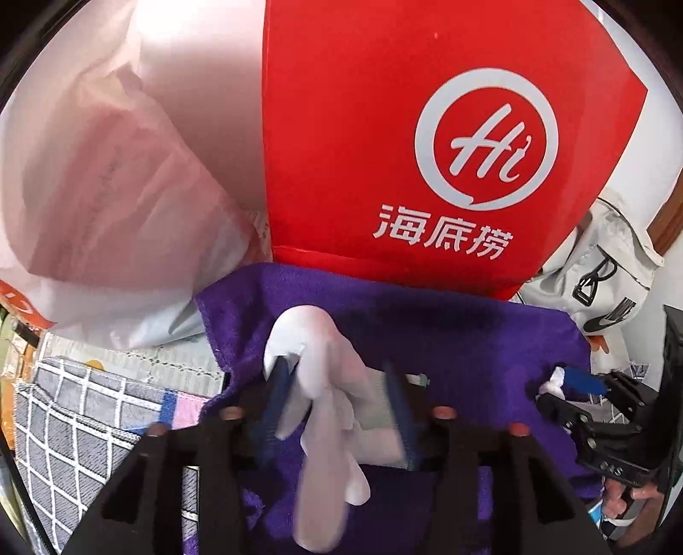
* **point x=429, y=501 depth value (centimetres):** 13.6
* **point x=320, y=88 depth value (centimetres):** 8.6
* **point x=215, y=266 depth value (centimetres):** 16.2
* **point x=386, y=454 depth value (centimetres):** 13.1
